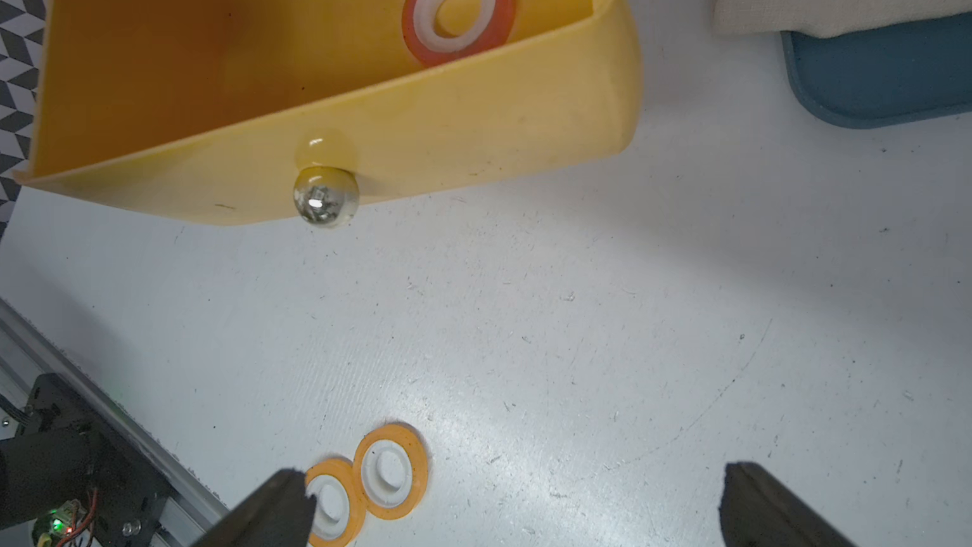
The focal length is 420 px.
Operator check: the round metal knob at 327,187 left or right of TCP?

left

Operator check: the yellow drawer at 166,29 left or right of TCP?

left

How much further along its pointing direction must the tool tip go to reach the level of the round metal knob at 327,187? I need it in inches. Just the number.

3

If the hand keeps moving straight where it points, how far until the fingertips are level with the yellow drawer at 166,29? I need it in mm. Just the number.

174

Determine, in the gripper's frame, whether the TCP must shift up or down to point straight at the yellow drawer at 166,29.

up

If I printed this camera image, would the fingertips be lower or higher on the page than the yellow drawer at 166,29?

lower

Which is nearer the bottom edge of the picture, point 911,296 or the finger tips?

the finger tips

